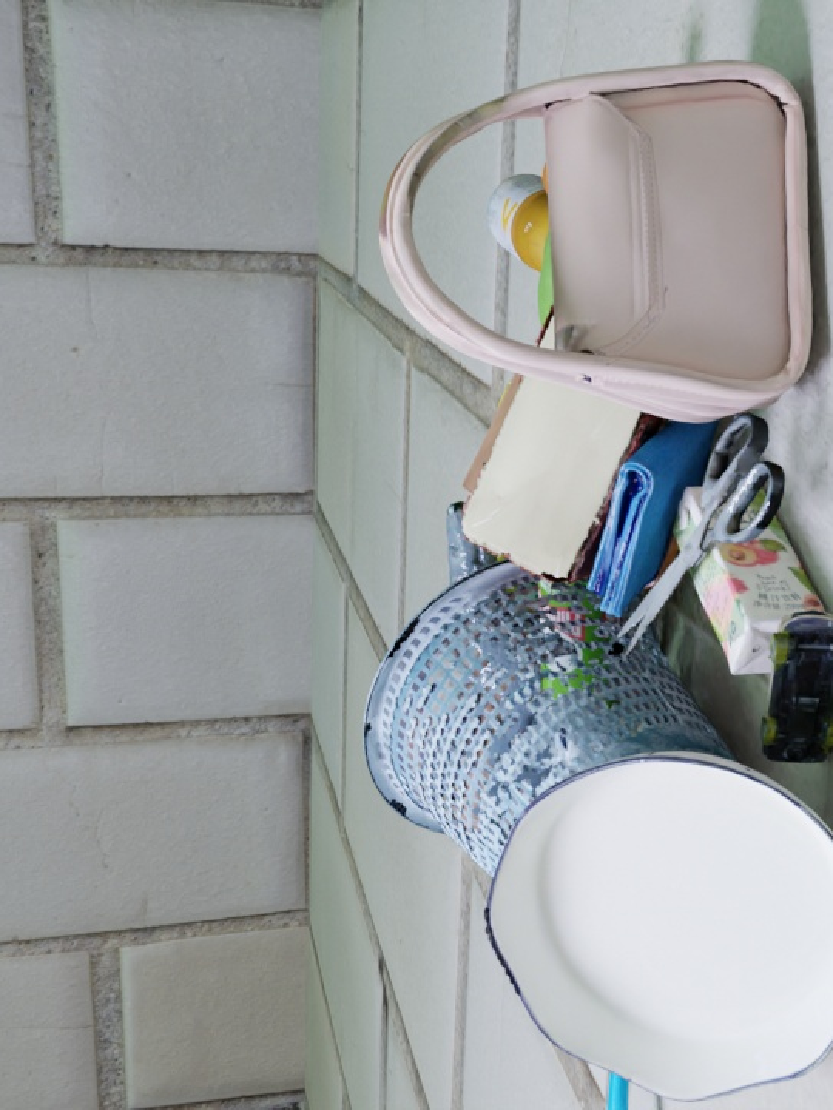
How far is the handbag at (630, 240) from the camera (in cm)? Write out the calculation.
Opposite edges: (380, 240), (810, 240)
Physical size ≈ 23.6 cm
Size in the image = 810 - 380 = 430 px
Focal length ≈ 1420 px
Depth = focal length · physical size / size in the image = 1420 · 23.6 / 430 = 77.9 cm
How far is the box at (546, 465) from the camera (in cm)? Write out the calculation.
Opposite edges: (590, 391), (512, 562)
Physical size ≈ 11.6 cm
Size in the image = √((590 - 512)² + (562 - 391)²) = 188 px
Depth = focal length · physical size / size in the image = 1420 · 11.6 / 188 = 87.6 cm
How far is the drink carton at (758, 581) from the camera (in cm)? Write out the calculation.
Opposite edges: (687, 487), (769, 674)
Physical size ≈ 11.7 cm
Size in the image = √((769 - 687)² + (674 - 487)²) = 204 px
Depth = focal length · physical size / size in the image = 1420 · 11.7 / 204 = 81.4 cm
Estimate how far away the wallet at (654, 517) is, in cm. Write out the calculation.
Opposite edges: (702, 423), (607, 616)
Physical size ≈ 13.4 cm
Size in the image = √((702 - 607)² + (616 - 423)²) = 215 px
Depth = focal length · physical size / size in the image = 1420 · 13.4 / 215 = 88.5 cm
